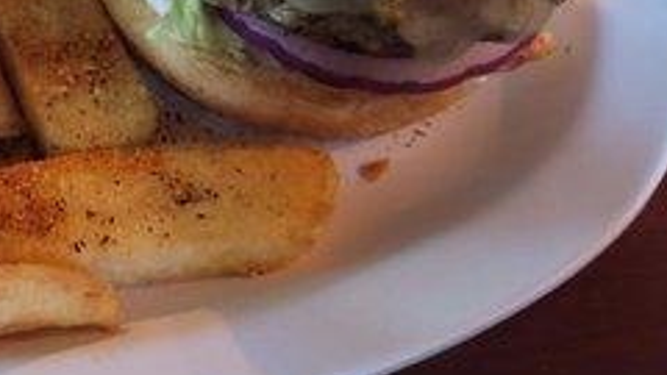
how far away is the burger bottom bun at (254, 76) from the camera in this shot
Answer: Relative to the camera, the burger bottom bun at (254, 76) sits at a depth of 394mm.
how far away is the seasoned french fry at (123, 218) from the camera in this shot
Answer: Relative to the camera, the seasoned french fry at (123, 218) sits at a depth of 362mm.
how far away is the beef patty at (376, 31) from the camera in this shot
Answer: Relative to the camera, the beef patty at (376, 31) sits at a depth of 383mm.
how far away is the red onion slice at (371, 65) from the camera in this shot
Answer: Relative to the camera, the red onion slice at (371, 65) sits at a depth of 389mm.
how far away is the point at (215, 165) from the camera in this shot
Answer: Relative to the camera, the point at (215, 165) sits at a depth of 369mm.
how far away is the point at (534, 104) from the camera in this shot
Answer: Relative to the camera, the point at (534, 104) sits at a depth of 408mm.
